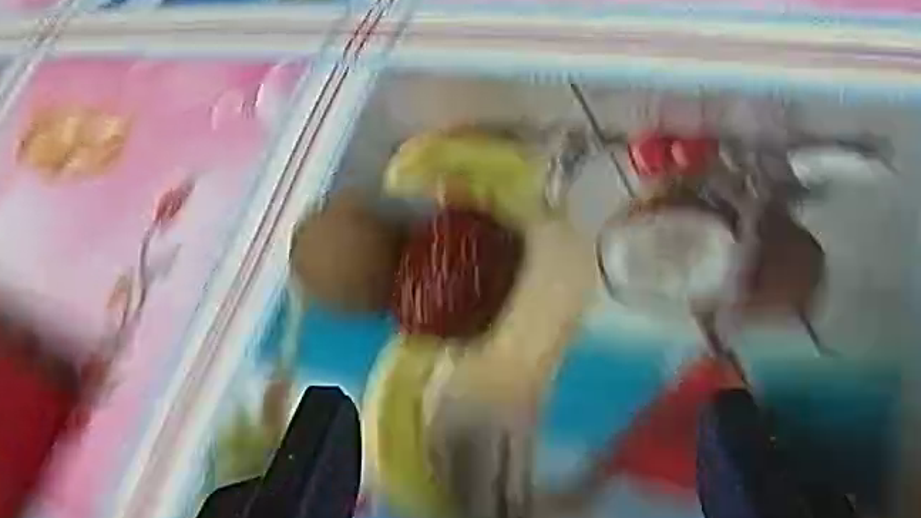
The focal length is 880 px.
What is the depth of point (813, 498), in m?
0.087
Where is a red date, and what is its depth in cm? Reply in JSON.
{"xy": [453, 281], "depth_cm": 14.9}
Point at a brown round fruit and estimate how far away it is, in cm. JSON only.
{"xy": [346, 259], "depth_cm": 15.4}
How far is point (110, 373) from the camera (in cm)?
17.8
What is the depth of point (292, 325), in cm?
17.0
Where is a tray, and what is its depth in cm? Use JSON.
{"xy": [26, 373], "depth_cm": 16.2}
